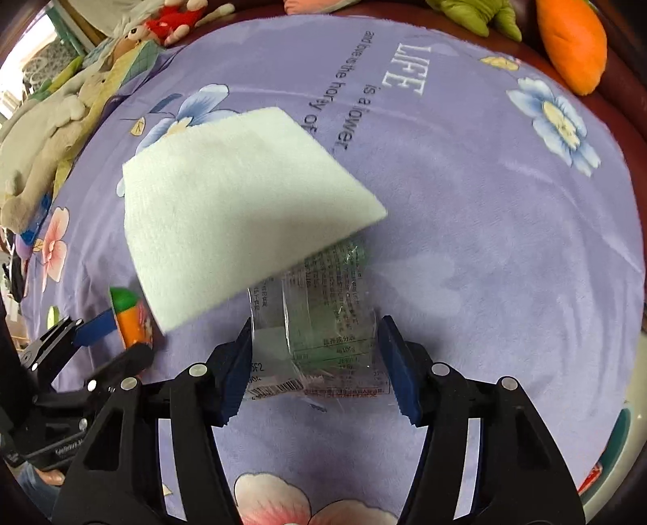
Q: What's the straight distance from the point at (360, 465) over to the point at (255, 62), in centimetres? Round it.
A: 38 centimetres
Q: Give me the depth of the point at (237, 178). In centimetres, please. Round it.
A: 13 centimetres
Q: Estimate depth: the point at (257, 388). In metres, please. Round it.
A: 0.10 metres
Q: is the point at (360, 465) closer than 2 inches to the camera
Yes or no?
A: No
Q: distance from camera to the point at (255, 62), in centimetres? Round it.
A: 22 centimetres
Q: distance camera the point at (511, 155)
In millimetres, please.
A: 137 millimetres
